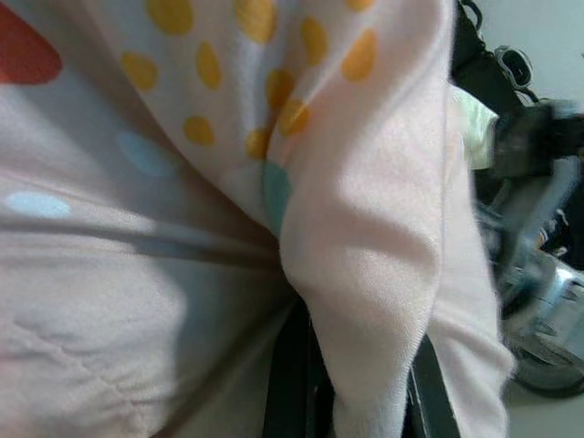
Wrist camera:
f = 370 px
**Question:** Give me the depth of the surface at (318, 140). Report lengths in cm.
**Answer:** Looks like 6.1 cm.

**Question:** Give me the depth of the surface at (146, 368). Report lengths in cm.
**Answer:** Looks like 7.1 cm.

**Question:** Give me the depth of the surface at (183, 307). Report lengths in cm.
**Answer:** Looks like 7.5 cm.

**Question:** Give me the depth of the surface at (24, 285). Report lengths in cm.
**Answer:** Looks like 6.1 cm.

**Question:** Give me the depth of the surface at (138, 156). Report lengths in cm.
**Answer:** Looks like 7.3 cm.

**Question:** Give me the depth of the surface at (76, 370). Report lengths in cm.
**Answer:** Looks like 6.4 cm.

